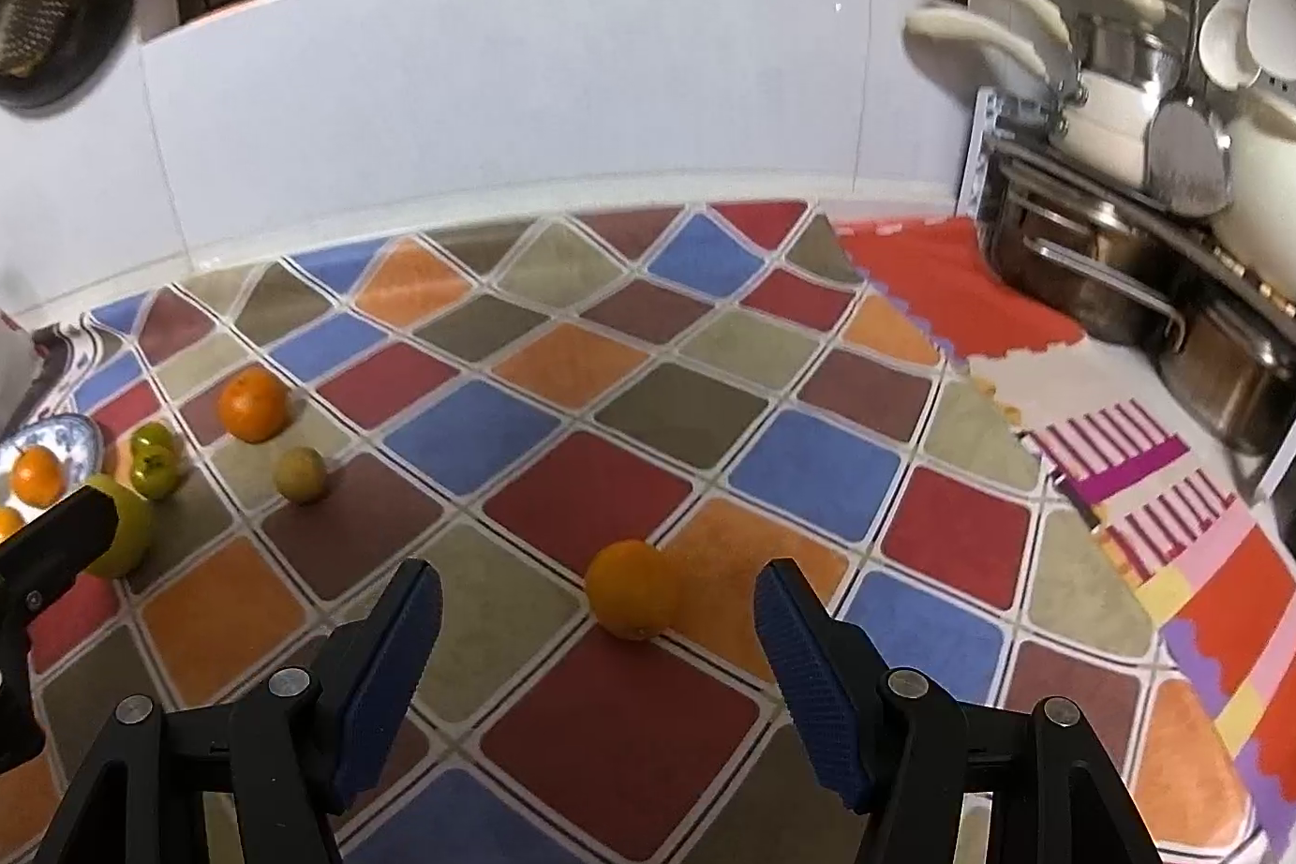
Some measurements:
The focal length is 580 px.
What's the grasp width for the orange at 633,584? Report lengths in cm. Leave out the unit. 3.2
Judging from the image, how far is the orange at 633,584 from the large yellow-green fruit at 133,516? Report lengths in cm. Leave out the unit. 22.9
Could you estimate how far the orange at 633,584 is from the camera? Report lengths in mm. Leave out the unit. 186
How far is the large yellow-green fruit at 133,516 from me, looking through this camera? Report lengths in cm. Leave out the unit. 20.2
